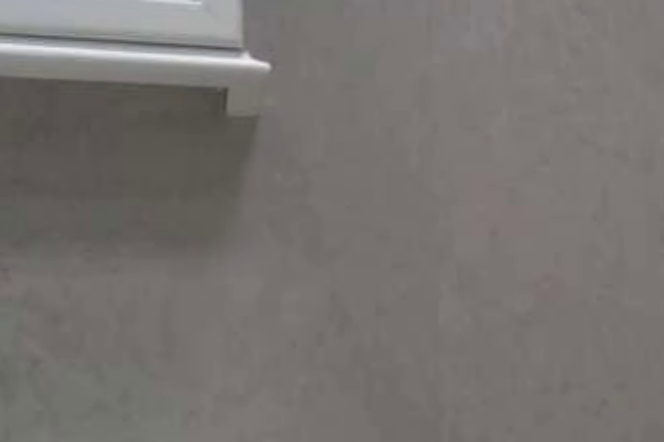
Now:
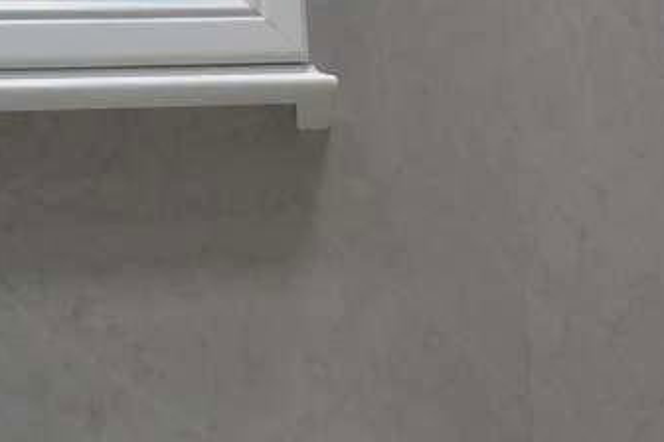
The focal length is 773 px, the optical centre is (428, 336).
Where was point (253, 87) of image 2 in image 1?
[188, 68]
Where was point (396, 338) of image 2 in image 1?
[313, 321]
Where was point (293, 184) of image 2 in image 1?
[219, 167]
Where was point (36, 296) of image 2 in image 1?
out of view
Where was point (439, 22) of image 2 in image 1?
[367, 24]
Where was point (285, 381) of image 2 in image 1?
[203, 359]
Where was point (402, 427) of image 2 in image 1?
[316, 407]
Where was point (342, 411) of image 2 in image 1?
[258, 390]
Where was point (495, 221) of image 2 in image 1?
[412, 216]
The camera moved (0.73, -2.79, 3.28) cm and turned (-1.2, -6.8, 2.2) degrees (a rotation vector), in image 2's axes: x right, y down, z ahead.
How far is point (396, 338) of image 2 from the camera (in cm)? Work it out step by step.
Same point in image 1: (313, 321)
Lens distortion: small
With the camera's turn undone = (313, 321) rotated by (1.2, 6.8, -2.2) degrees = (405, 308)
Disparity in y = 308 - 338 = -30 px
Pixels from centre = 308 - 336 = -28 px
Depth = (focal length × move down - pixels from centre × move ahead) / disparity = (773 × (-2.79) - (-28) × 3.28) / (-30) = (-2156.67 - (-91.84)) / (-30) = -2064.83 / (-30) = 68.8 cm
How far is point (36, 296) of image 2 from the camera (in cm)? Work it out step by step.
Same point in image 1: out of view, so can't triangulate
Depth by eye ≈ 63.0 cm
